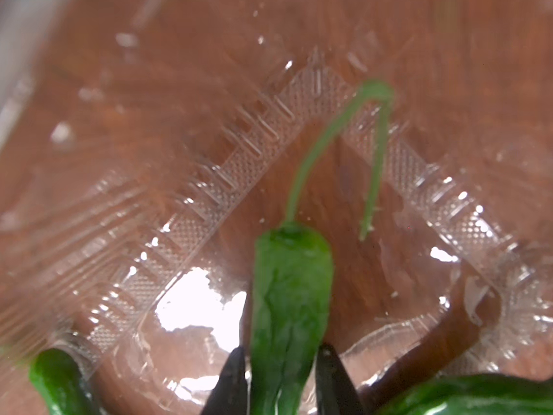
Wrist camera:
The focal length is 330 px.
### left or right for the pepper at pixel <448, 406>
right

